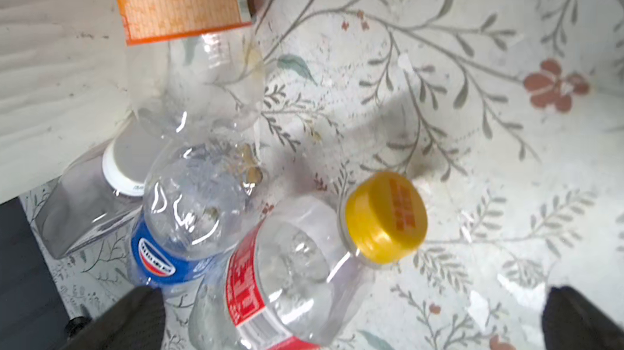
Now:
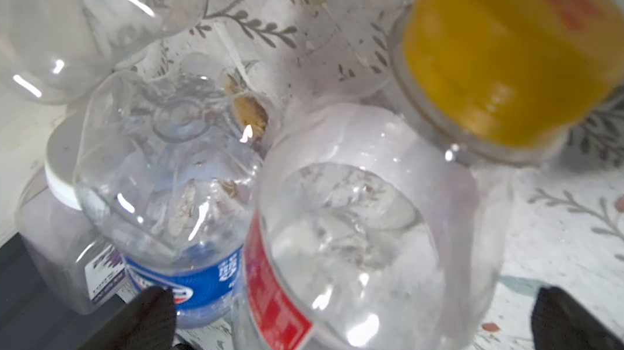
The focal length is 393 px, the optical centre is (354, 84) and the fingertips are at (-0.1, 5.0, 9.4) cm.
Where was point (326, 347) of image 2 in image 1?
[266, 320]
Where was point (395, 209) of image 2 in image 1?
[317, 266]
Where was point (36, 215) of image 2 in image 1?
[76, 176]
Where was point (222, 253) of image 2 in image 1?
[204, 254]
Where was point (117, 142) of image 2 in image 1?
[180, 169]
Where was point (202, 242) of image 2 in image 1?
[205, 244]
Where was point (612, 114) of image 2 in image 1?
[436, 260]
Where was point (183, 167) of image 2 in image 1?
[213, 198]
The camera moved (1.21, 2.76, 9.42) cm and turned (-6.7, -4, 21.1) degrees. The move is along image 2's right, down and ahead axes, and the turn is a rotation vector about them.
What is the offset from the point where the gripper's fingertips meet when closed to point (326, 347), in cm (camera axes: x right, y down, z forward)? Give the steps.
In image 1: (266, 320)
Lens distortion: small, but non-square pixels can throw off triangulation
Depth by eye ≈ 8.0 cm
Right of the camera ≈ -0.6 cm
Down from the camera ≈ 5.0 cm
From the fingertips = (right, down, depth) - fingertips = (-0.6, 5.0, 8.0) - (-0.1, 5.0, 9.4) = (-0.5, 0.0, -1.4) cm
Is that point where the fingertips would close? yes
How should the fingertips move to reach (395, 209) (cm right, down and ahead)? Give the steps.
In image 1: (317, 266)
Lens distortion: small
With the camera's turn undone = (317, 266) rotated by (6.7, 4, -21.1) degrees = (402, 210)
Shift in x = 402 - 395 = 7 px, too small to triangulate
Depth by eye ≈ 7.3 cm
Right of the camera = (x - centre x) · depth / focal length = (395 - 354) · 7.3 / 393 = 0.8 cm
Down from the camera = (y - centre y) · depth / focal length = (209 - 84) · 7.3 / 393 = 2.3 cm
From the fingertips = (right, down, depth) - fingertips = (0.8, 2.3, 7.3) - (-0.1, 5.0, 9.4) = (0.9, -2.7, -2.1) cm
Is that point where the fingertips would close? no
